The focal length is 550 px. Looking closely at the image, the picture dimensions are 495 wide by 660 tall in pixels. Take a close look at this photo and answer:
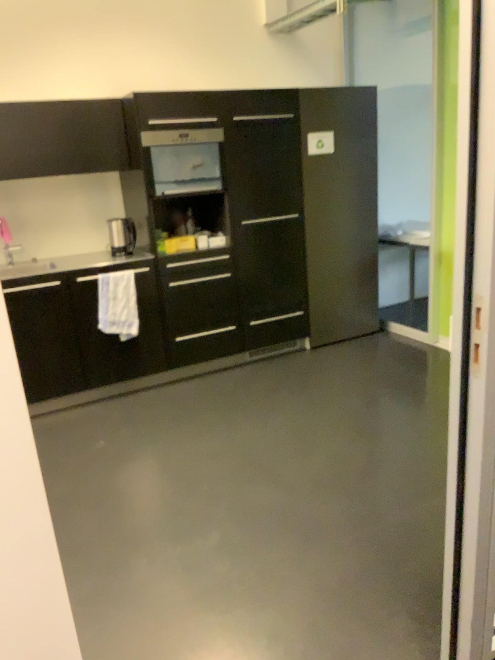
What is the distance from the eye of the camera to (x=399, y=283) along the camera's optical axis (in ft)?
14.8

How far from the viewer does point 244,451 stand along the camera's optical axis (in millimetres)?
2840

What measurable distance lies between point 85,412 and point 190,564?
62.7 inches

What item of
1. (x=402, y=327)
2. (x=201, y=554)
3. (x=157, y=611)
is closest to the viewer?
(x=157, y=611)

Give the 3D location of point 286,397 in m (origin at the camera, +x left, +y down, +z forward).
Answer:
(-0.25, 0.46, 3.44)

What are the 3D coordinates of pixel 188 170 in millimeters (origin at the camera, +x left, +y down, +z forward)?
(372, -975, 3541)

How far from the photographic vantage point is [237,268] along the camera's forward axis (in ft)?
12.7

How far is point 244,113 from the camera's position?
3631 mm

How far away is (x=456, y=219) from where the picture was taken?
1.20 m

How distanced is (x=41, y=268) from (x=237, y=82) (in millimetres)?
1986

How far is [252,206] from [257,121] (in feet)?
1.82

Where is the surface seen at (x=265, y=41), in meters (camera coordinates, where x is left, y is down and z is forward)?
(-0.15, -2.14, 4.21)

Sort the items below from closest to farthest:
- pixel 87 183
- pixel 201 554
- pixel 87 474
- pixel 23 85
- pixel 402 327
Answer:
pixel 201 554, pixel 87 474, pixel 23 85, pixel 87 183, pixel 402 327

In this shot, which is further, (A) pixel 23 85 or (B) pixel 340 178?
(B) pixel 340 178

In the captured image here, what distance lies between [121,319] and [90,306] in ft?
0.69

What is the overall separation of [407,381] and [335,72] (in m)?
2.62

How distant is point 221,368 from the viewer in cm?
395

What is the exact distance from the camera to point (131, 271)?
350 cm

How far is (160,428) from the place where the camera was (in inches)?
124

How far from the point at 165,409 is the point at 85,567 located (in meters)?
1.35

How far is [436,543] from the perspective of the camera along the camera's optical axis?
6.73 feet

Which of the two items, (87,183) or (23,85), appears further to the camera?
(87,183)

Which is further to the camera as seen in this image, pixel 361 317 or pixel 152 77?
pixel 361 317
